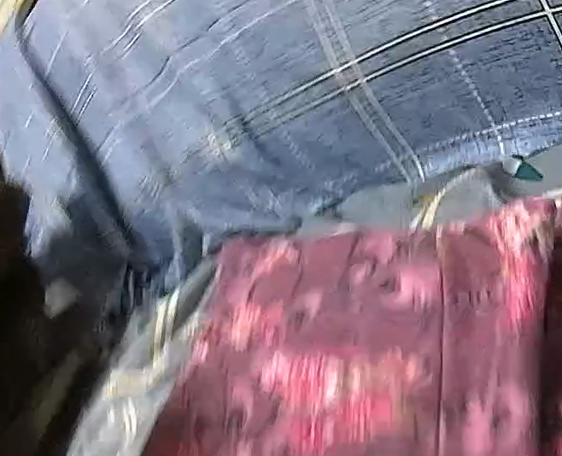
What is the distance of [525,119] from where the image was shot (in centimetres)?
30.3

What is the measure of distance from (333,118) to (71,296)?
0.37m

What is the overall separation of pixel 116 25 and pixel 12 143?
22.8cm

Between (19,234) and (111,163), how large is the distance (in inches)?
4.83

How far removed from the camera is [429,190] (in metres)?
0.32

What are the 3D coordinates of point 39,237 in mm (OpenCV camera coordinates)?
(-285, -4, 572)

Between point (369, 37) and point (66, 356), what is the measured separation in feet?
1.41

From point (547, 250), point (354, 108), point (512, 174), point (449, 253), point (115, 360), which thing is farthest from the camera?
point (115, 360)

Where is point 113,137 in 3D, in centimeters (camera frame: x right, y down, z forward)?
(-17.2, -9.7, 50.8)

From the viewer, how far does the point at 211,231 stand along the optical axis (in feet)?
1.59

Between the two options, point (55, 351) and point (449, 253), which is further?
point (55, 351)

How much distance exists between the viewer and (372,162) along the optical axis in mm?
372

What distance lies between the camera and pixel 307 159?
0.40 m

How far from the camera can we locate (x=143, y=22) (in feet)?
1.43

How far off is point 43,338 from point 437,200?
0.43m

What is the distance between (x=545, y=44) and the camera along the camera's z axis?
0.27 m

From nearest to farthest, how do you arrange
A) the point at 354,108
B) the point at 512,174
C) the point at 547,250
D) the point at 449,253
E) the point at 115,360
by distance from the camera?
the point at 547,250, the point at 449,253, the point at 512,174, the point at 354,108, the point at 115,360

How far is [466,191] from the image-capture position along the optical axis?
0.29 metres

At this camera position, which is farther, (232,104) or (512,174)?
(232,104)

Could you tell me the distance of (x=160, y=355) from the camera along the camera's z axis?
16.22 inches

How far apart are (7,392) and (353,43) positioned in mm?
446

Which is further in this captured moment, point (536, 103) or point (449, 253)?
point (536, 103)

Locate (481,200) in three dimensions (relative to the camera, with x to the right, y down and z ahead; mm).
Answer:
(109, -18, 276)
